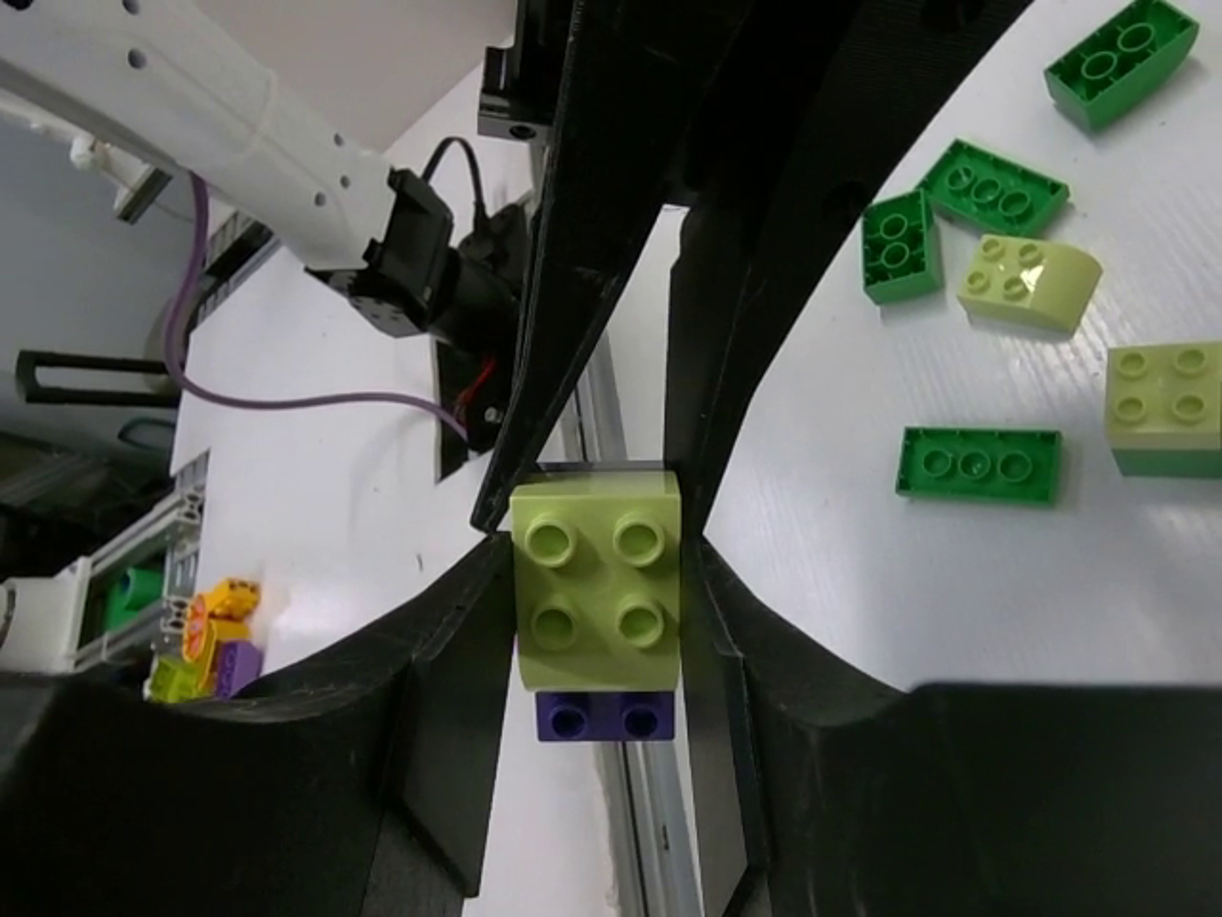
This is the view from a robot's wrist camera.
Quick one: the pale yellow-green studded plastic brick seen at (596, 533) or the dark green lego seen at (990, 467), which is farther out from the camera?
the dark green lego
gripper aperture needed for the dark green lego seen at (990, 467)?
3.0 centimetres
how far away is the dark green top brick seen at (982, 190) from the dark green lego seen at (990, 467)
13.9 centimetres
